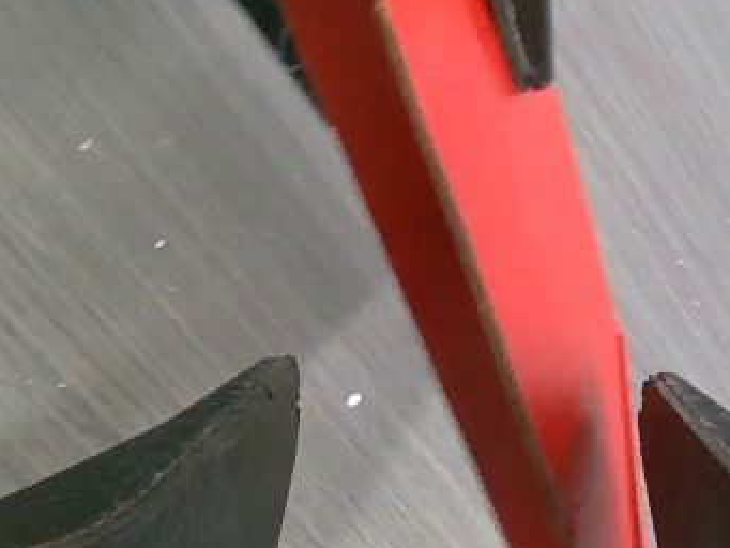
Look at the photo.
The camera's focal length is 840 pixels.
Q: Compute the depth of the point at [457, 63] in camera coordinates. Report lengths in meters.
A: 0.102 m
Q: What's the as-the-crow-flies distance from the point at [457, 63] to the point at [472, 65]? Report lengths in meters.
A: 0.006 m
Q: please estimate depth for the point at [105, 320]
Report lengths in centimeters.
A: 24.7 cm
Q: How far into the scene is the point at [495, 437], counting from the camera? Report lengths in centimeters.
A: 11.2 cm
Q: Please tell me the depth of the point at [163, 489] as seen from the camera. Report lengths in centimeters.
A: 9.2 cm
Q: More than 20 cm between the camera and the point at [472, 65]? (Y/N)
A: N
